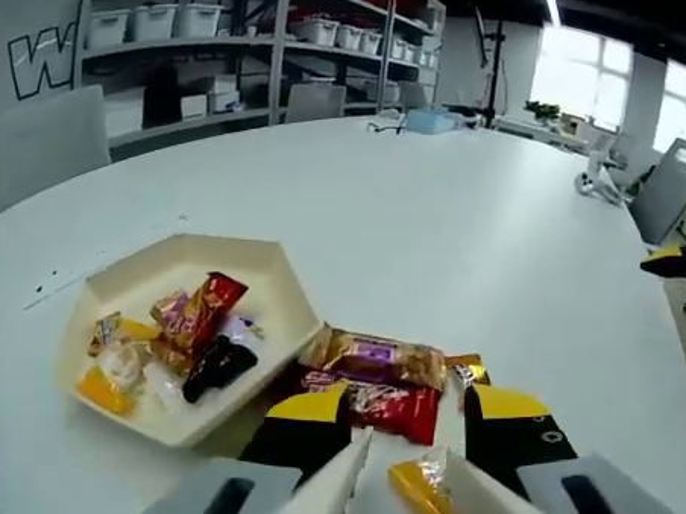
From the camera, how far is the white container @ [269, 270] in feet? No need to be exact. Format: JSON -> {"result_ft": 1}
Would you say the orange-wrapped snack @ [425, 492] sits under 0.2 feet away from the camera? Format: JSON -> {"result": false}
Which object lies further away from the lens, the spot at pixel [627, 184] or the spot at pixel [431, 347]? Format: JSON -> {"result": "spot at pixel [627, 184]"}
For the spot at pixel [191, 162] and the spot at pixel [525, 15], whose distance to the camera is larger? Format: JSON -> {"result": "spot at pixel [525, 15]"}
